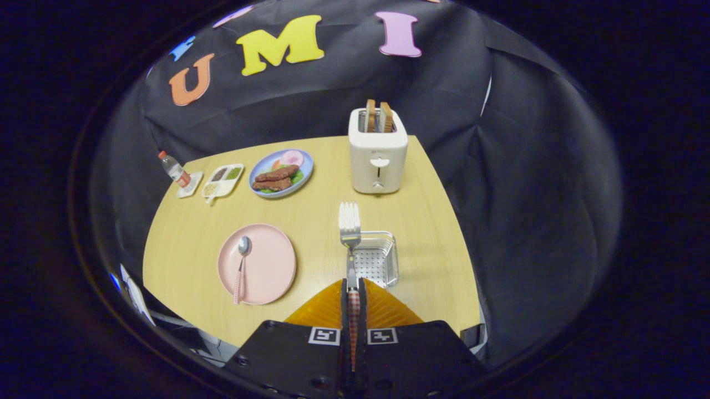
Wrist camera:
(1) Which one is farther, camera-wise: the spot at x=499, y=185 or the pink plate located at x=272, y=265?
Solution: spot at x=499, y=185
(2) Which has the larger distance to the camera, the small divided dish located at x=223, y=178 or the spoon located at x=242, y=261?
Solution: small divided dish
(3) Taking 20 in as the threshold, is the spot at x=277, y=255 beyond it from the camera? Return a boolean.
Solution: false
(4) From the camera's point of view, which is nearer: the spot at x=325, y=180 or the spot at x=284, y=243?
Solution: spot at x=284, y=243
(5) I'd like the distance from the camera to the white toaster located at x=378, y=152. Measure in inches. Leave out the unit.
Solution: 13.6
